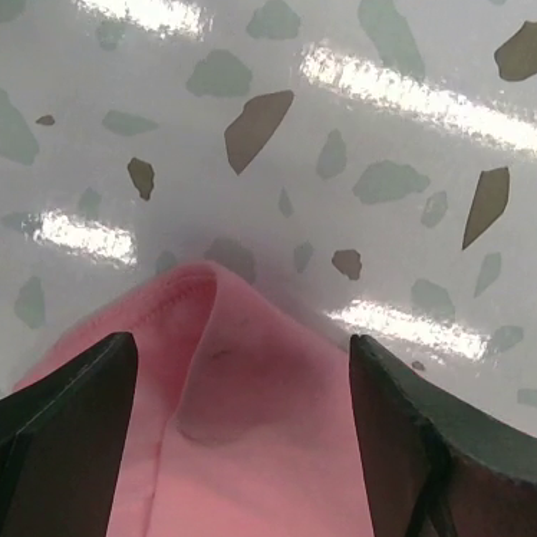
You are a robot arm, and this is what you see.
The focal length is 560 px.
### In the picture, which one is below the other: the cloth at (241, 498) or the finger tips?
the cloth at (241, 498)

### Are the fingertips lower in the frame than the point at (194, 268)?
yes

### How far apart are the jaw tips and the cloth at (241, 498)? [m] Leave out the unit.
0.075

